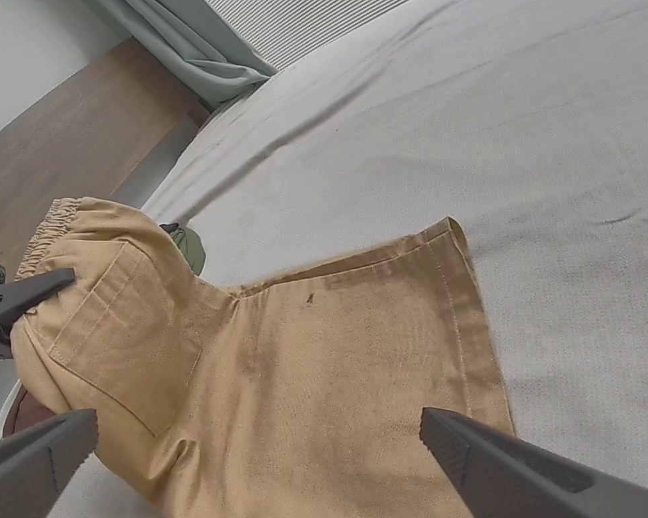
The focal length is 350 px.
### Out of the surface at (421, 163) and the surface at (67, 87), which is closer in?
the surface at (421, 163)

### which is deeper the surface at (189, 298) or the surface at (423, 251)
the surface at (189, 298)

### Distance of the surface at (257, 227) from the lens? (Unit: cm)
46.0 centimeters

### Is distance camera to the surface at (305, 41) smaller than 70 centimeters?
no

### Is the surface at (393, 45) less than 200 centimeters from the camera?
yes

